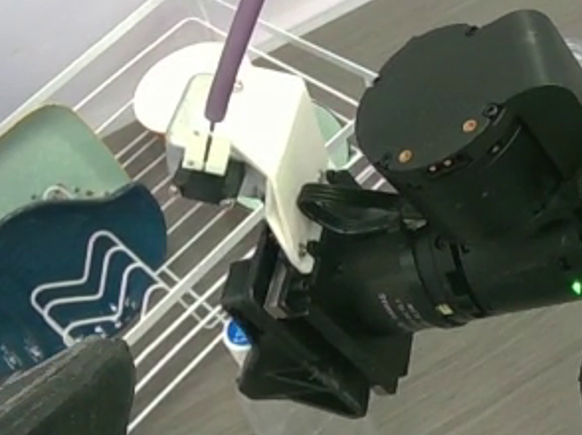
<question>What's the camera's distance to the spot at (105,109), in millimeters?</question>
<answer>821 millimetres</answer>
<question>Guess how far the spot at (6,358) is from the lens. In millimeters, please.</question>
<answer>632 millimetres</answer>
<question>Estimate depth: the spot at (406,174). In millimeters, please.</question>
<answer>231 millimetres</answer>
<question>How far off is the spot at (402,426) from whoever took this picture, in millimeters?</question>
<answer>568 millimetres</answer>
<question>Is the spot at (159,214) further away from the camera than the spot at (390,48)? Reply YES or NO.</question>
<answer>NO</answer>
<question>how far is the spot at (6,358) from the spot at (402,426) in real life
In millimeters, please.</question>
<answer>315 millimetres</answer>
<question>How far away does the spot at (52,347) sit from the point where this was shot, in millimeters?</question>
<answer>639 millimetres</answer>
